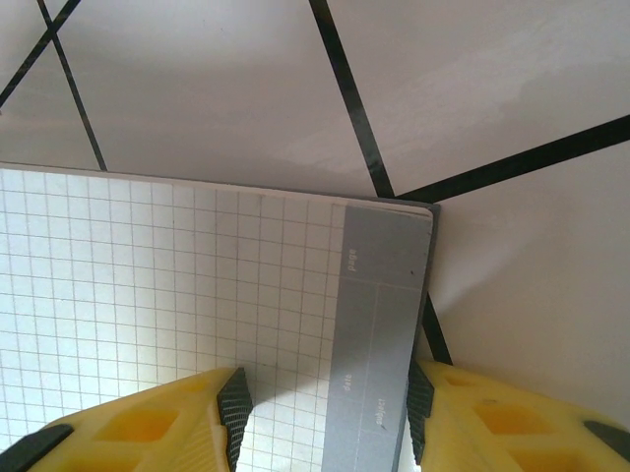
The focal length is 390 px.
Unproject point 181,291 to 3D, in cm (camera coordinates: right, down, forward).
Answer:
(-3.5, 1.4, 10.2)

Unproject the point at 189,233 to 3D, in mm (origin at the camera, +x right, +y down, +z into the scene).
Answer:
(-32, -2, 98)

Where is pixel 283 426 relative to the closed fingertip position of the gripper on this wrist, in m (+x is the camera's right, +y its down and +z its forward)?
(-0.010, 0.015, 0.009)

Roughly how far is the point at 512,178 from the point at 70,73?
0.151 m

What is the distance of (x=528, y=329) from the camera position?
0.078m

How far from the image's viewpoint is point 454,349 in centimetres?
8.7

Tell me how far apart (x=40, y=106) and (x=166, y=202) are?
10.3 centimetres

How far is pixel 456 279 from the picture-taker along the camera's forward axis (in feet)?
0.275

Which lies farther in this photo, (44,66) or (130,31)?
(44,66)

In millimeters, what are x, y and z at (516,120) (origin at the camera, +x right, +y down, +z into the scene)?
(37, -22, 71)

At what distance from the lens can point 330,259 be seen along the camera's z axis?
8.9 centimetres

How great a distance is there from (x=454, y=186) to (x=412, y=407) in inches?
2.00

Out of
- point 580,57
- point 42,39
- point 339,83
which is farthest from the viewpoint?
point 42,39

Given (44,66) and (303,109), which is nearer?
(303,109)

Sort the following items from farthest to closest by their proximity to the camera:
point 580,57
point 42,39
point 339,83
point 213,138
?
point 42,39
point 213,138
point 339,83
point 580,57

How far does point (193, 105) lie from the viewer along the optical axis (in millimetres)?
112

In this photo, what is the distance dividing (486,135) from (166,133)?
92 millimetres

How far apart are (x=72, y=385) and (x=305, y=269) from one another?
8.6cm

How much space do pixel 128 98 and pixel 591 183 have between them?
0.130 metres

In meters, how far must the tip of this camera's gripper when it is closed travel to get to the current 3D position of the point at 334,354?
0.007

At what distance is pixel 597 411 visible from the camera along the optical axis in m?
0.075

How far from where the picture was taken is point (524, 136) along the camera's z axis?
7.1 centimetres

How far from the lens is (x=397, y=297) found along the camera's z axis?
0.282ft

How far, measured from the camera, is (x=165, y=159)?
12.3cm

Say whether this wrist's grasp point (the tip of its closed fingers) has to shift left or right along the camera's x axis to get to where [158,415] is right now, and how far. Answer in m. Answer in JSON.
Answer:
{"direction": "left", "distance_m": 0.031}

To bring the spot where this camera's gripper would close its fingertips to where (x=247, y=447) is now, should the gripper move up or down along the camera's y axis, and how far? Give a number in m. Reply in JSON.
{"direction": "down", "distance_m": 0.023}

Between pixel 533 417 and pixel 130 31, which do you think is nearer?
pixel 533 417
